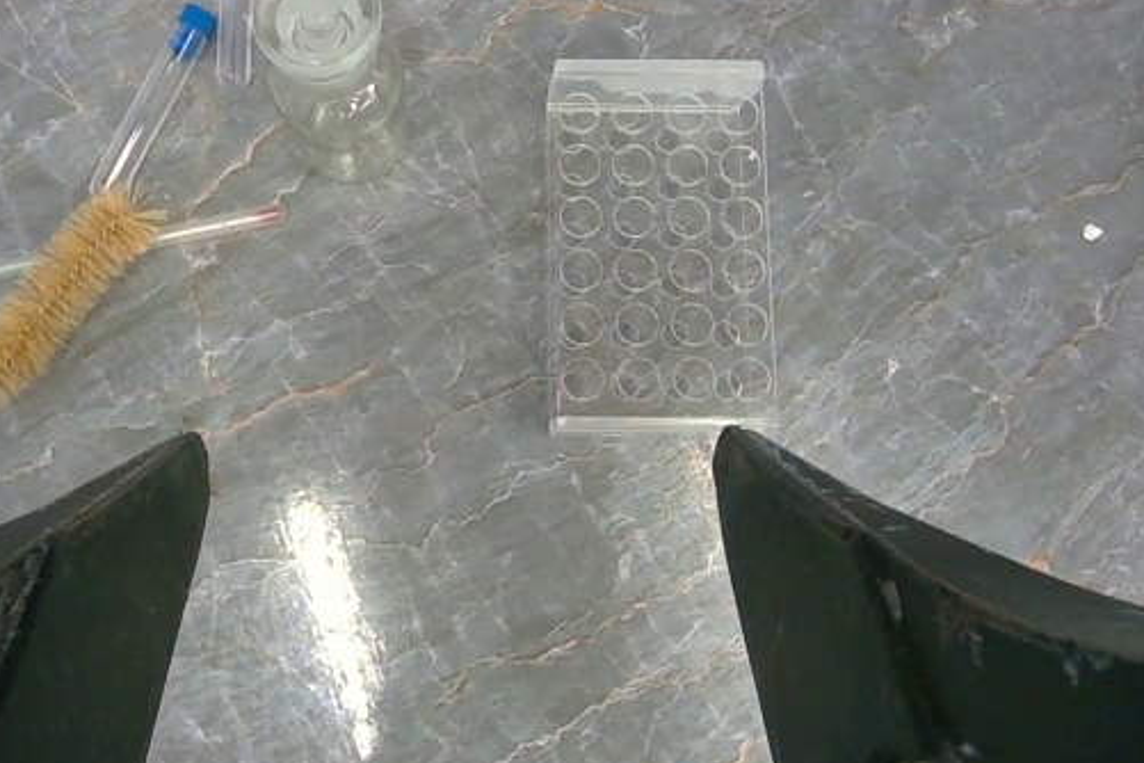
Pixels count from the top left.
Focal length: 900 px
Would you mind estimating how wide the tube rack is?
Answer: Roughly 77 mm.
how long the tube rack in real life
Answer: I'd put the tube rack at 129 mm.
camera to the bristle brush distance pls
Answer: Close to 318 mm.
